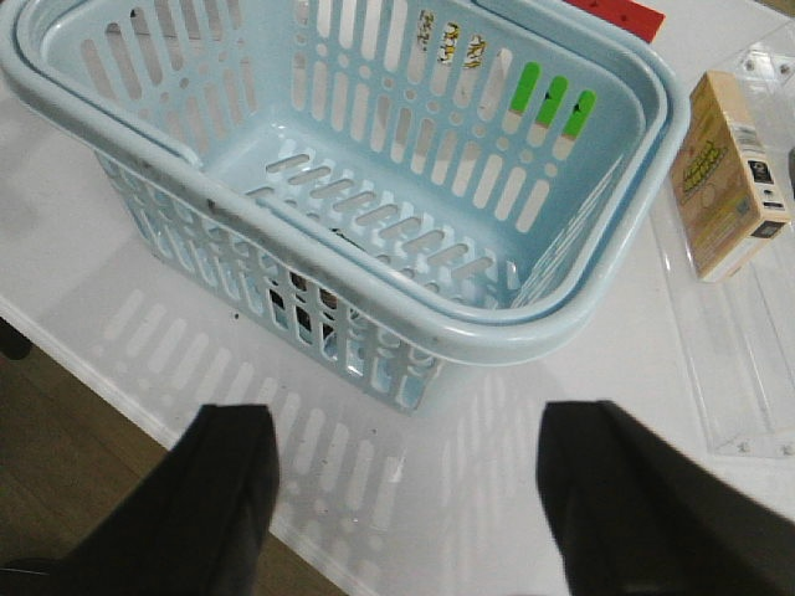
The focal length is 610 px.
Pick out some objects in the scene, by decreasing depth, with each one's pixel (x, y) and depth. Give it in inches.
1. light blue plastic basket: [398, 191], 19.5 in
2. clear plastic container: [737, 334], 18.7 in
3. small cardboard box: [731, 205], 18.0 in

